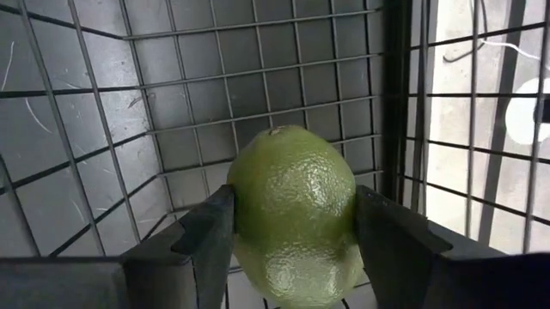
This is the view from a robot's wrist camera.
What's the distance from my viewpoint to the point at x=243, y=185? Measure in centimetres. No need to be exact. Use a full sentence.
From the lens, the point at x=243, y=185 is about 10 centimeters away.
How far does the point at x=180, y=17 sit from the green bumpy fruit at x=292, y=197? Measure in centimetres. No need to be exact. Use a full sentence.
distance from the green bumpy fruit at x=292, y=197 to the point at x=180, y=17 is roughly 14 centimeters
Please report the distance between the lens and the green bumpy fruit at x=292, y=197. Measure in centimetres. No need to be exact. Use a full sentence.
Relative to the camera, the green bumpy fruit at x=292, y=197 sits at a depth of 10 centimeters.
